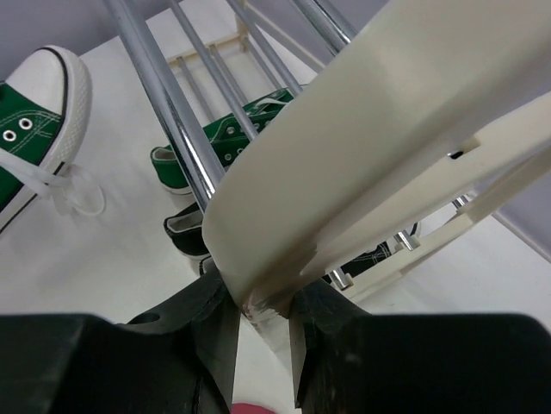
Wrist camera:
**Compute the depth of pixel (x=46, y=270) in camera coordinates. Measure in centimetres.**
43.2 centimetres

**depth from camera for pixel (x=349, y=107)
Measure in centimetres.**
7.0 centimetres

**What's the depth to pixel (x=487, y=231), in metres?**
0.441 metres

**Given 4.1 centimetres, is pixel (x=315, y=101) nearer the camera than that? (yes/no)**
no

